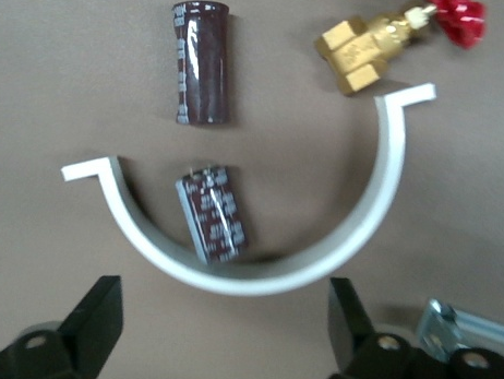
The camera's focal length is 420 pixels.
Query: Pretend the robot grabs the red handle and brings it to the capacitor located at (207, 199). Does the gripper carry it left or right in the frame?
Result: left
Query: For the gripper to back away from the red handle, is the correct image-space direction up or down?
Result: down
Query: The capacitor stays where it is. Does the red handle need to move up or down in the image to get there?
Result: down
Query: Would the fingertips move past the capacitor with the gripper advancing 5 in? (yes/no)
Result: yes
